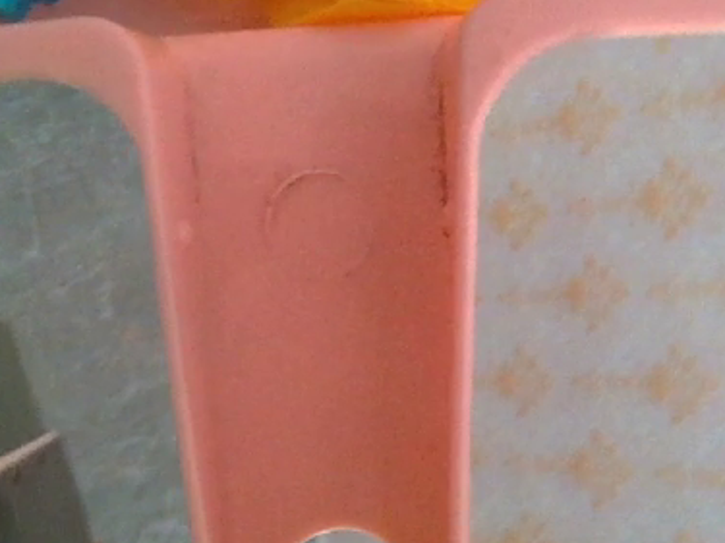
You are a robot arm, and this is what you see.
Say how far the pink dustpan at pixel 308,352 is from the point at 669,329.
[A] 56.8 centimetres
[B] 124.9 centimetres
[A] 56.8 centimetres
Could you estimate how far the pink dustpan at pixel 308,352 is from the camera?
[A] 13.8 centimetres
[B] 7.1 centimetres
[B] 7.1 centimetres
I'm trying to tell which is farther from the camera, the point at 244,219 or the point at 617,319.
[A] the point at 617,319
[B] the point at 244,219
[A] the point at 617,319
Estimate the distance from the camera to the point at 565,312.
[A] 128.8 centimetres
[B] 62.8 centimetres
[C] 30.6 centimetres
[D] 264.2 centimetres
[B] 62.8 centimetres
Work out how far the point at 115,209 is from the camera's viewpoint.
[A] 127.4 centimetres
[B] 49.0 centimetres
[C] 30.4 centimetres
[D] 79.0 centimetres
[B] 49.0 centimetres
Depth reading at the point at 669,329?
[A] 249.7 centimetres
[B] 58.5 centimetres
[C] 153.9 centimetres
[D] 94.9 centimetres
[B] 58.5 centimetres
Estimate, in the real 3D scene, the distance from the point at 617,319 to the point at 115,209.
[A] 62.3 centimetres
[B] 38.7 centimetres
[B] 38.7 centimetres
